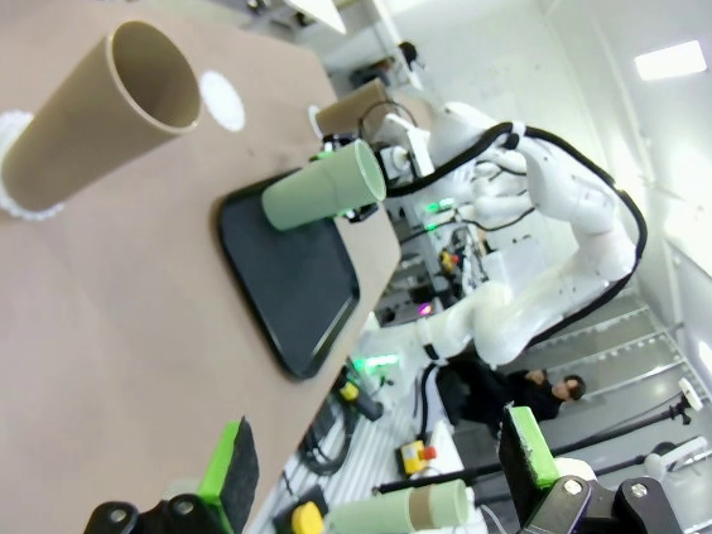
In camera coordinates, the spot at <35, 251> has a depth of 29 cm.
From the spot at <183, 443> to the spot at <609, 140> it is 496 cm.
Checking the spot at <289, 415> against the spot at <609, 140>, the farther from the camera turns out to be the spot at <609, 140>.
